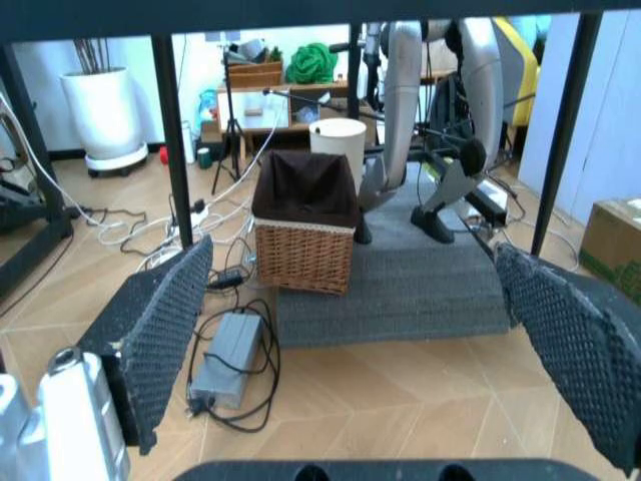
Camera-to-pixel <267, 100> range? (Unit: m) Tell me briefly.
2.17 metres.
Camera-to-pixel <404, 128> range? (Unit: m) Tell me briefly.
0.98 metres.
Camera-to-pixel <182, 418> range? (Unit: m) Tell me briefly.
0.87 metres.
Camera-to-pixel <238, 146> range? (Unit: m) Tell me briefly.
2.38 metres.
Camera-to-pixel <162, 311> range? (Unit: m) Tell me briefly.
0.08 metres.
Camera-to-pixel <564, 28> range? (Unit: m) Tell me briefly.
1.61 metres.
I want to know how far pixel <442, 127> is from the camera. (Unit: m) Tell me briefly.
I'd say 2.18 metres.
